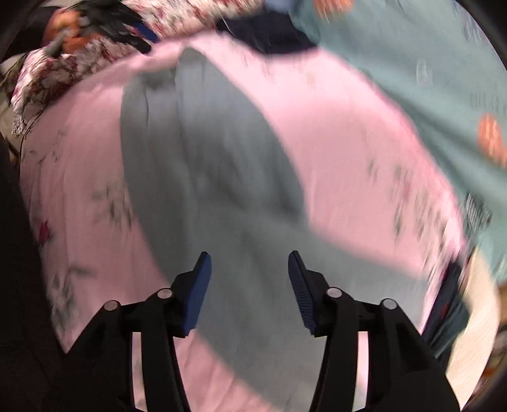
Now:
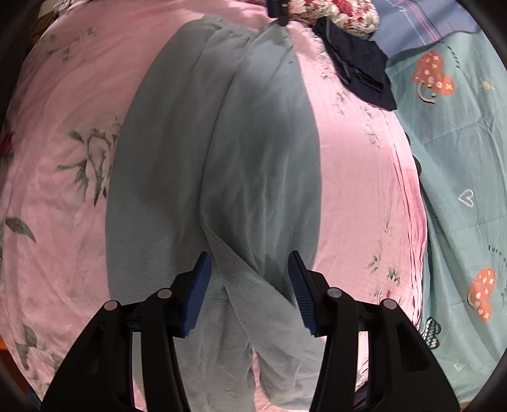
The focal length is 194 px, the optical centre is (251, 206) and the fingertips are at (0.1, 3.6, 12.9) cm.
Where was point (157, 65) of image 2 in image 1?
[124, 128]
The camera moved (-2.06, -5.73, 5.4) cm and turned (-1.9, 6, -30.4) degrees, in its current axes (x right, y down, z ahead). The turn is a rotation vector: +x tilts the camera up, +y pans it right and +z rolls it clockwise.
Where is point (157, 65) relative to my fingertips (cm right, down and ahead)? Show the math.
Same point in image 1: (124, 128)
Lens distortion: too large to triangulate
Estimated depth ≈ 16.2 cm
Right of the camera ≈ -11.0 cm
Down from the camera ≈ -16.6 cm
Offset = (right, down, depth) - fingertips = (-11.0, -16.6, 16.2) - (0.1, 3.6, 12.9) = (-11.1, -20.2, 3.3) cm
Between the fingers? no
